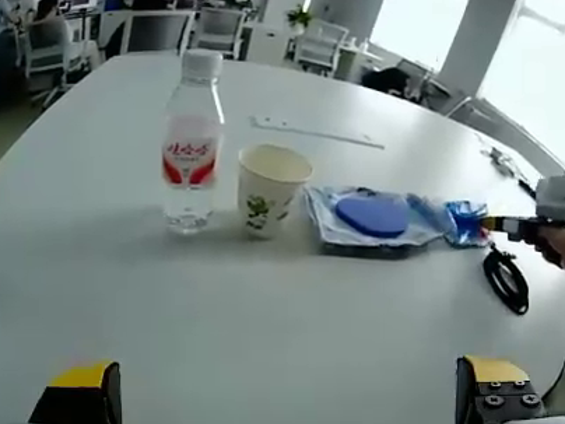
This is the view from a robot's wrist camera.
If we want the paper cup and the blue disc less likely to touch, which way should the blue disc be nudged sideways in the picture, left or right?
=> right
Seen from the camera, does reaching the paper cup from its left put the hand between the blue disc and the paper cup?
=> no
